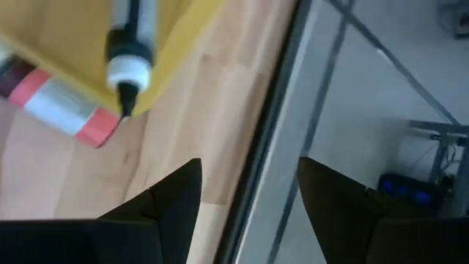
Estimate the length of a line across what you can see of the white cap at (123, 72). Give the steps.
Physical size ≈ 2.7 cm
Endpoints: (108, 71), (150, 74)
Apparent size = √((150 − 108)² + (74 − 71)²) = 42 px
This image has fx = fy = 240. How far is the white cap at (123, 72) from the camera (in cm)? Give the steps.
Depth = focal length × physical size / apparent size = 240 × 2.7 / 42 = 15.4 cm
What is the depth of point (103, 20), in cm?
20.7
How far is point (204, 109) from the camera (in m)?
0.271
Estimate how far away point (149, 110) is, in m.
0.239
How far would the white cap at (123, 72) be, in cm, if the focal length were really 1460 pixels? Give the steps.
Depth = focal length × physical size / apparent size = 1460 × 2.7 / 42 = 93.9 cm
